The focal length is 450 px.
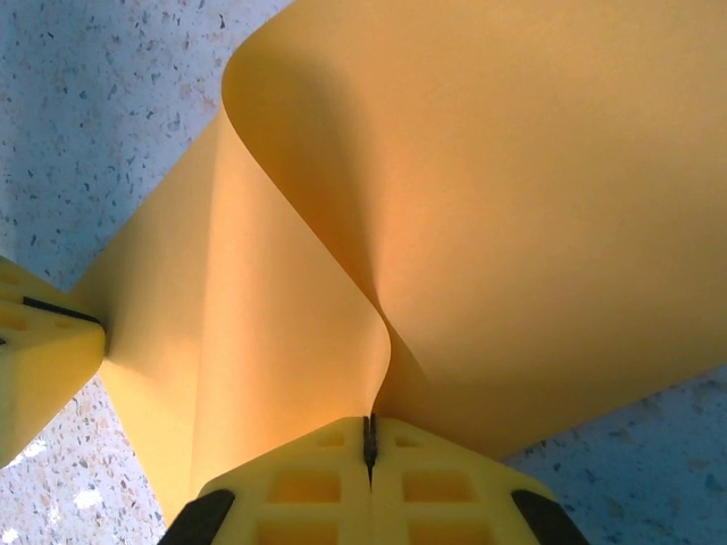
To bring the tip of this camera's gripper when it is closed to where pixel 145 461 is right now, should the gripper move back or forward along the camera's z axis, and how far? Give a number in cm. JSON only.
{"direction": "forward", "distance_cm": 4.0}

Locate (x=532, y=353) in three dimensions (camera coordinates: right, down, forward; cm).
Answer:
(3.0, 1.4, 7.8)

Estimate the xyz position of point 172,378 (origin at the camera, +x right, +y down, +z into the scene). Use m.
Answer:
(-0.054, 0.028, 0.123)

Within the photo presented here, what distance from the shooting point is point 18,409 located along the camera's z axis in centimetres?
10.4

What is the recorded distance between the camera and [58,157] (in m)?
0.139

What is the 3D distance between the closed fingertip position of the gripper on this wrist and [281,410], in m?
0.023

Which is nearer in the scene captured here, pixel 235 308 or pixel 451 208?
pixel 451 208

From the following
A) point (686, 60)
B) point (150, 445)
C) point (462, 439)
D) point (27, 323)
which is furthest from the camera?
point (150, 445)

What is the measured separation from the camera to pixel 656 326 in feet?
0.229

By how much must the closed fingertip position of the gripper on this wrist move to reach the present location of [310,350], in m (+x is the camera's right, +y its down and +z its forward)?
(-0.013, -0.018, 0.005)

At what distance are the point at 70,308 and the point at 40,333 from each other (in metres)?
0.022

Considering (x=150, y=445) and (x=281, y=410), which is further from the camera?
(x=150, y=445)

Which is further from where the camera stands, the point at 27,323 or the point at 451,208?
the point at 27,323

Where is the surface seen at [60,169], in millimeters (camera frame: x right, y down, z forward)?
(-96, -34, 139)

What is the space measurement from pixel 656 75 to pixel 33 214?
17.6cm

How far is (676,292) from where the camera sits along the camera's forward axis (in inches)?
2.68

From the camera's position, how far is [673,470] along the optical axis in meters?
0.072

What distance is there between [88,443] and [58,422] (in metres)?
0.017

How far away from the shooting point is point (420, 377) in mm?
88

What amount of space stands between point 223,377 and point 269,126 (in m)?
0.061

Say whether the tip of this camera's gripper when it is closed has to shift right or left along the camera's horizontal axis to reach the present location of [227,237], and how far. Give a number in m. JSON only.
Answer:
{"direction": "left", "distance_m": 0.034}

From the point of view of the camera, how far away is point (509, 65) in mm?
76

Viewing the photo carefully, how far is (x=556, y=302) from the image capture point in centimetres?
7.6

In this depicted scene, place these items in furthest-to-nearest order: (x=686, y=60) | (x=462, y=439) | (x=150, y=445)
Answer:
(x=150, y=445), (x=462, y=439), (x=686, y=60)

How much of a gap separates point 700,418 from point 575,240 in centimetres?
3.4

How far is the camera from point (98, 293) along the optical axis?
13.5 centimetres

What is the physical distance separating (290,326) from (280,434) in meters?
0.027
